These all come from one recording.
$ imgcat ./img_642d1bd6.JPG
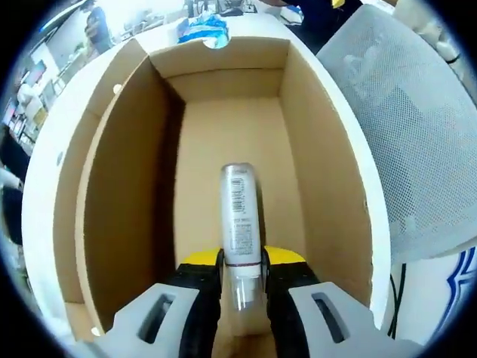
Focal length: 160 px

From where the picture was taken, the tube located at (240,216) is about 4.3 inches away.
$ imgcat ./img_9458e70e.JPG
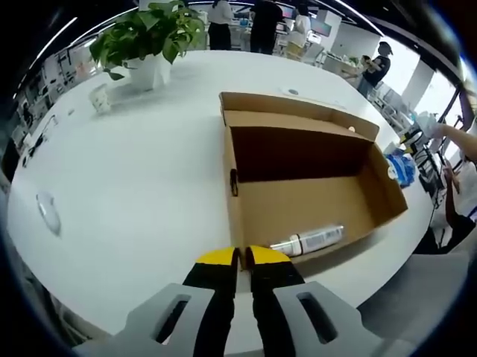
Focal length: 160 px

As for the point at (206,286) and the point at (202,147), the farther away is the point at (202,147).
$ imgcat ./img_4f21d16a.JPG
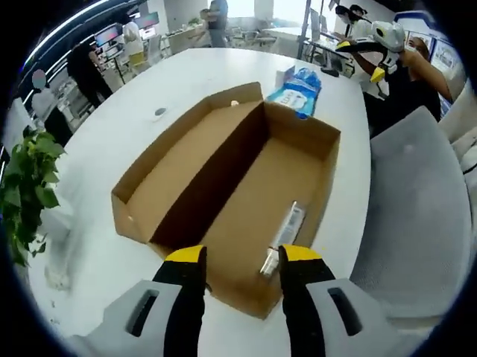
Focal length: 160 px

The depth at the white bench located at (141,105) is 17.4 inches.
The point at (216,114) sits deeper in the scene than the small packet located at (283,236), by 4.9 inches.
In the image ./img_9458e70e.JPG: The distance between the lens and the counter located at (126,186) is 8.2 inches.
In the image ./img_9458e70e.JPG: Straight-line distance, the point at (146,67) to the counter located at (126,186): 14.0 inches.
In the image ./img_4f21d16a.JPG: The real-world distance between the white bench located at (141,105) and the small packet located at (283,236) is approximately 23.6 inches.
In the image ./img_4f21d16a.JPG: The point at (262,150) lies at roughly 12.3 inches from the camera.
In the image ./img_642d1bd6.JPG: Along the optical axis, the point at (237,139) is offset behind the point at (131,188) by 2.5 inches.
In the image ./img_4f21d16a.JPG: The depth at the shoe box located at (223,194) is 10.3 inches.
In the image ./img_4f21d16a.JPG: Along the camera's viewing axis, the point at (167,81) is 20.6 inches out.
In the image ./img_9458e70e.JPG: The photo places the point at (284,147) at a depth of 8.4 inches.
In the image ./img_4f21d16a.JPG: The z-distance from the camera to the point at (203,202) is 8.7 inches.
